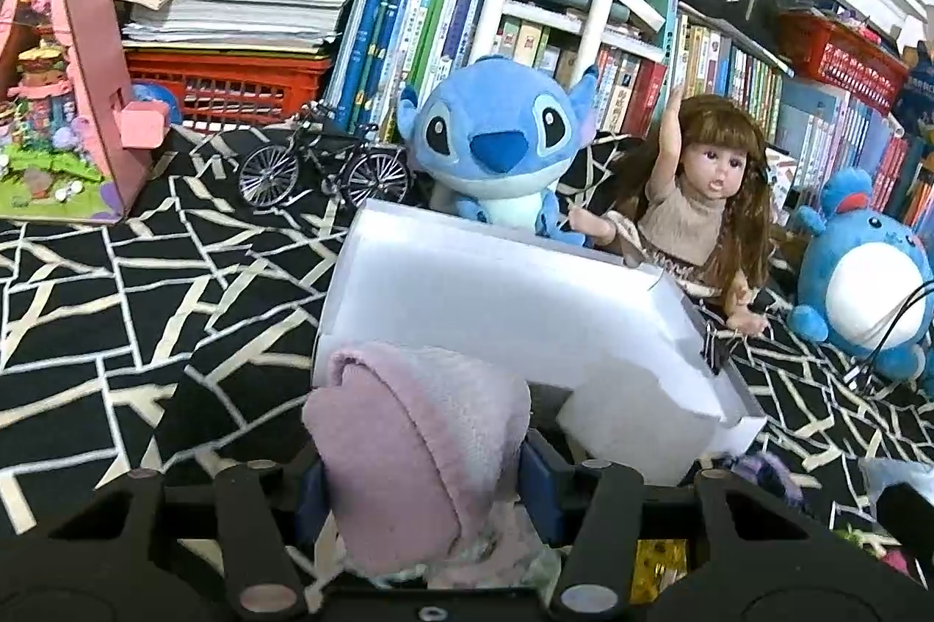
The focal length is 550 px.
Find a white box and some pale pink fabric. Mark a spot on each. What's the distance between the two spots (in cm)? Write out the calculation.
White box: at (543, 310), depth ~ 43.6 cm
Pale pink fabric: at (417, 433), depth ~ 12.1 cm
Difference across the image ~ 9.7 cm
Depth difference = 43.6 - 12.1 = 31.5 cm
Total distance = sqrt(difference across the image**2 + depth difference**2) = sqrt(9.7**2 + 31.5**2) = 33.0 cm
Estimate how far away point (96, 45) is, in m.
0.344
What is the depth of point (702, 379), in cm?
39.4
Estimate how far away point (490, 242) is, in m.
0.489
